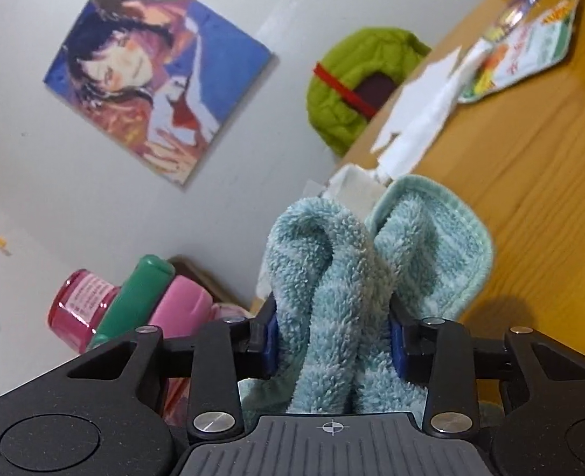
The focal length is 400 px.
Which has the larger distance to the camera, pixel (225, 376) or pixel (7, 316)?
Options: pixel (7, 316) | pixel (225, 376)
-> pixel (7, 316)
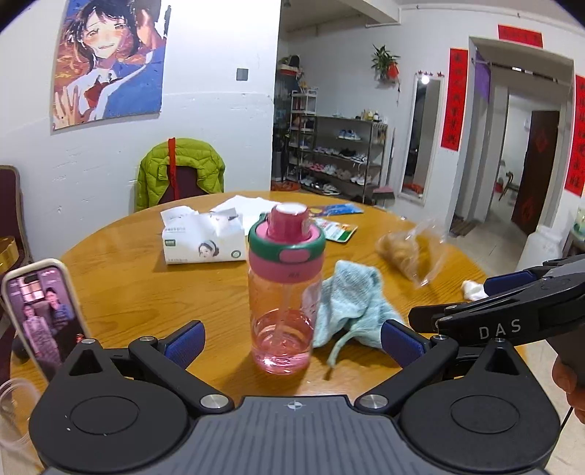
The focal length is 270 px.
Which has the larger distance to the camera, pixel (237, 289) or pixel (499, 137)?
Options: pixel (499, 137) | pixel (237, 289)
-> pixel (499, 137)
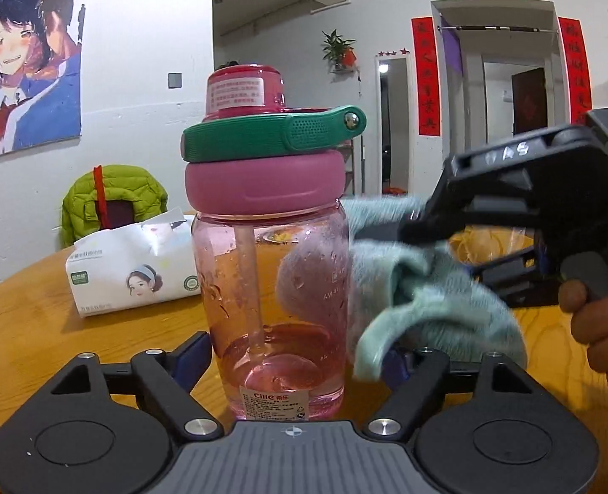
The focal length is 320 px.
Which has the larger distance to the camera, pixel (265, 22) or pixel (328, 441)?
Options: pixel (328, 441) | pixel (265, 22)
-> pixel (265, 22)
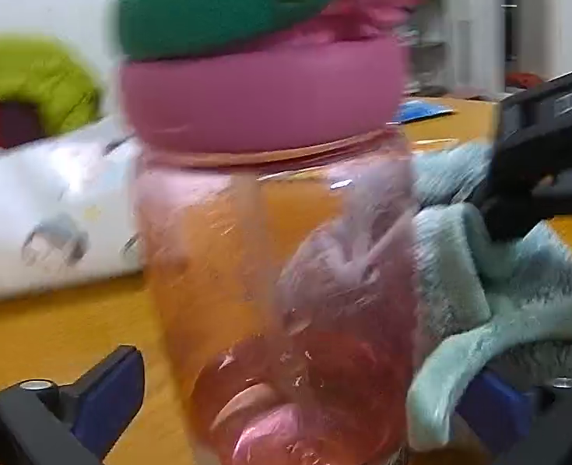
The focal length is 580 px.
Which has the larger distance to the camera, pixel (12, 32) or pixel (483, 9)?
Options: pixel (483, 9) | pixel (12, 32)
-> pixel (483, 9)
